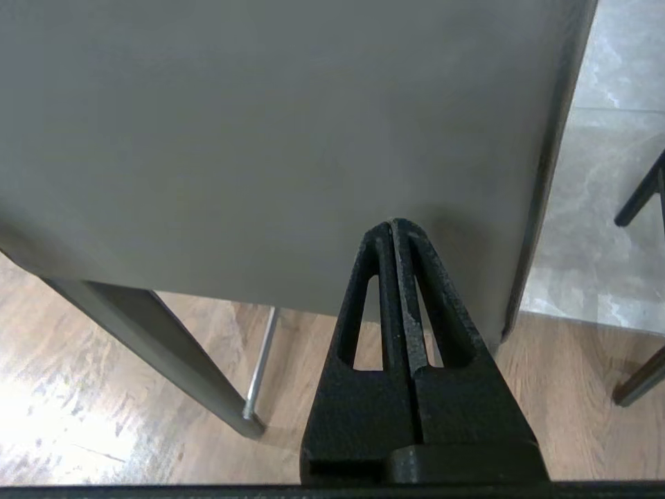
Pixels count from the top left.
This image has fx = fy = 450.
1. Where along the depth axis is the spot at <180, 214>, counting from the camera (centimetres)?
It's about 23.2 centimetres away.
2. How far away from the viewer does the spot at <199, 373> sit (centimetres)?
The camera is 56.9 centimetres from the spot at <199, 373>.
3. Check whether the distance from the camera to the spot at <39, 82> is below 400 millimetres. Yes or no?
Yes.
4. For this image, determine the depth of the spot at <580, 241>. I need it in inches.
Approximately 34.4 inches.
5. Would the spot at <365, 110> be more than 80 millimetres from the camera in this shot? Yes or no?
Yes.
